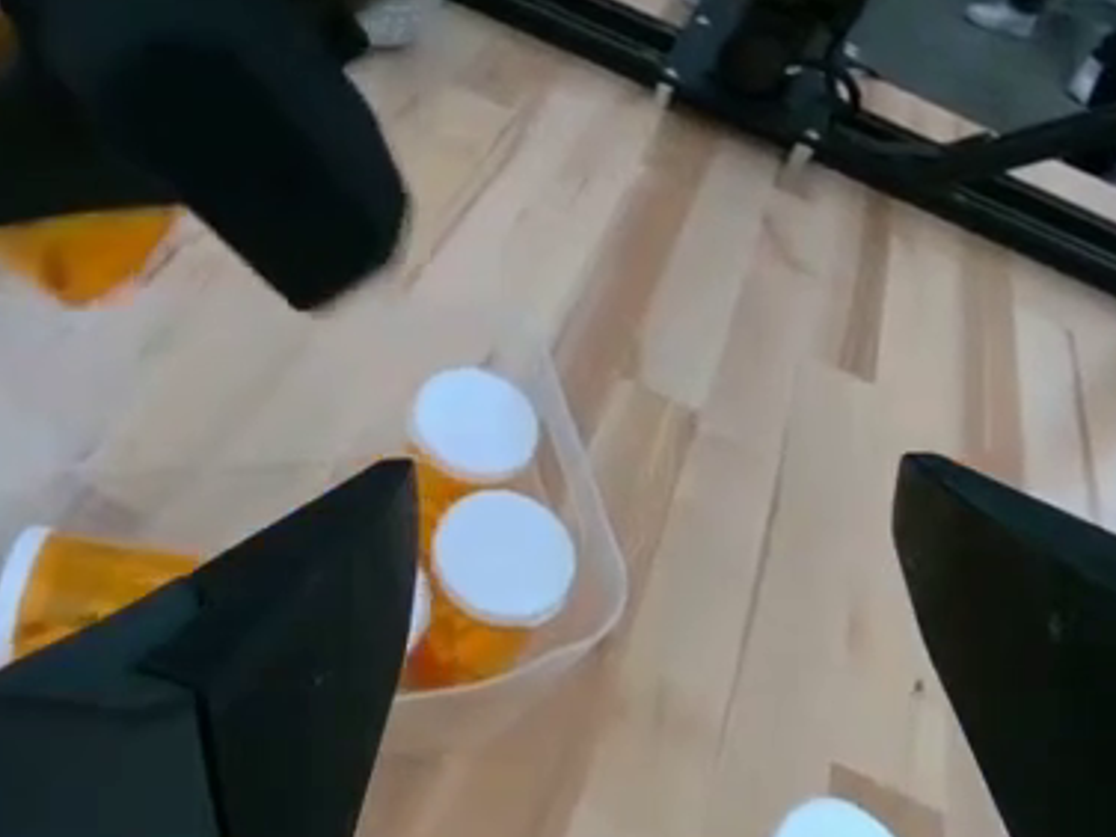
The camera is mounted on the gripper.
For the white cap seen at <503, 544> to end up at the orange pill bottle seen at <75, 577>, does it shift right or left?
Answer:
left
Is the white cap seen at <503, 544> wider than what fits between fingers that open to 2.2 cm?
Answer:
Yep
